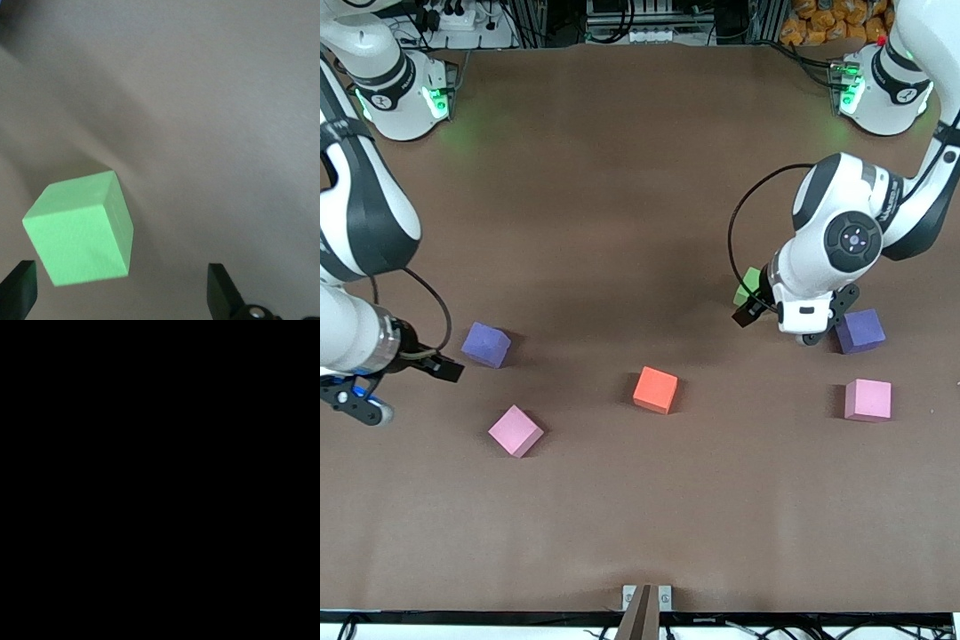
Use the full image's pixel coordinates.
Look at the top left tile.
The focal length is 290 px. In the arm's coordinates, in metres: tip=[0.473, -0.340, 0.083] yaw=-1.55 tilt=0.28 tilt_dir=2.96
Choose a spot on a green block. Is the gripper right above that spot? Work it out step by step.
Green block: at (81, 228)
Spot straight below the gripper: (134, 203)
Gap right in the picture ≈ -0.030 m
Gap up in the picture ≈ 0.014 m, after correcting for the viewing angle (in raw pixels, the point is below the landing spot)
Picture right, in the arm's axes = (cos(yaw), sin(yaw)) = (cos(-1.55), sin(-1.55)) = (0.021, -1.000)
Picture up, in the arm's axes = (-sin(yaw), cos(yaw)) = (1.000, 0.021)
Move = gap right · picture right + gap up · picture up = -0.030 · (0.021, -1.000) + 0.014 · (1.000, 0.021) = (0.013, 0.030) m
Goal = tip + move = (0.473, -0.340) + (0.013, 0.030) = (0.486, -0.310) m
Length of the move = √(0.013² + 0.030²) = 0.033 m
Lined up (within 0.02 m)? 0.033 ≥ 0.02, so no
